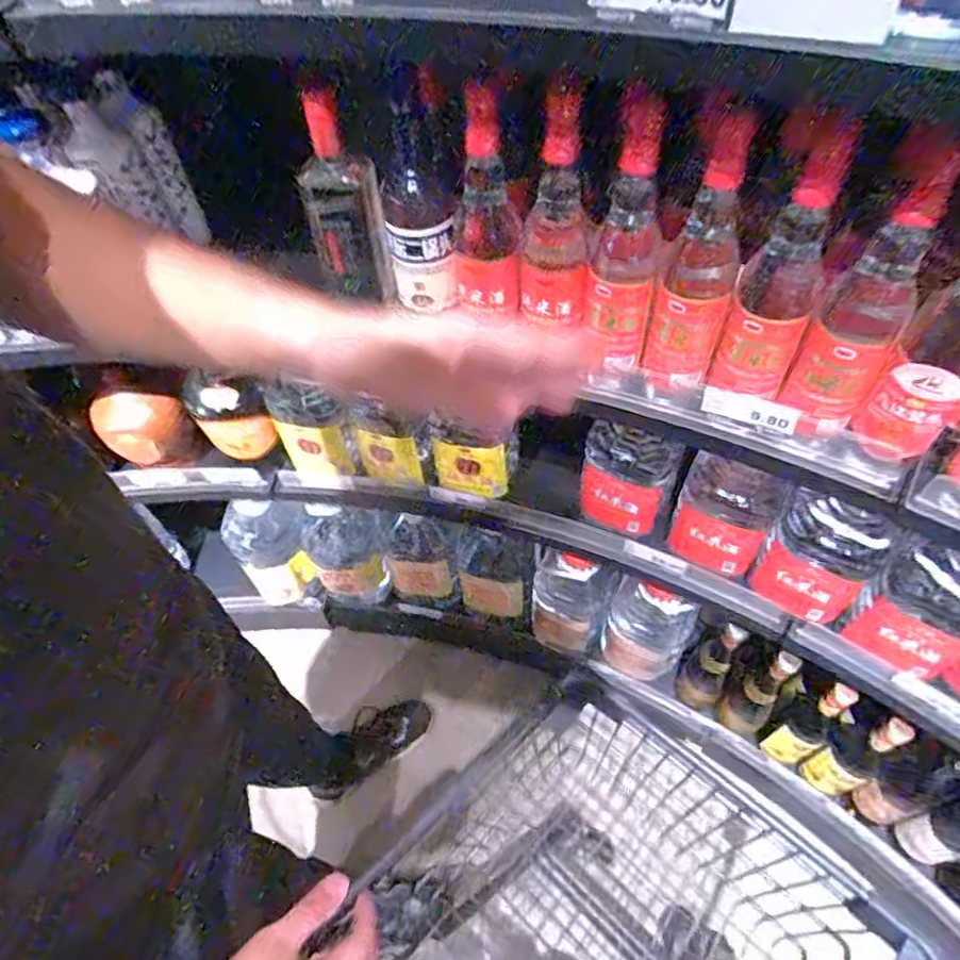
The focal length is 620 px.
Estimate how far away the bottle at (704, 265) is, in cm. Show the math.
Endpoints: (746, 107), (666, 390)
True size ≈ 27.2 cm
Apparent size = √((746 − 666)² + (390 − 107)²) = 294 px
Distance from the camera = focal length × true size ÷ apparent size = 620 × 27.2 ÷ 294 = 57.4 cm
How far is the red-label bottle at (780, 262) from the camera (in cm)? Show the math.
Endpoints: (842, 115), (736, 394)
True size ≈ 26.1 cm
Apparent size = √((842 − 736)² + (394 − 115)²) = 298 px
Distance from the camera = focal length × true size ÷ apparent size = 620 × 26.1 ÷ 298 = 54.3 cm
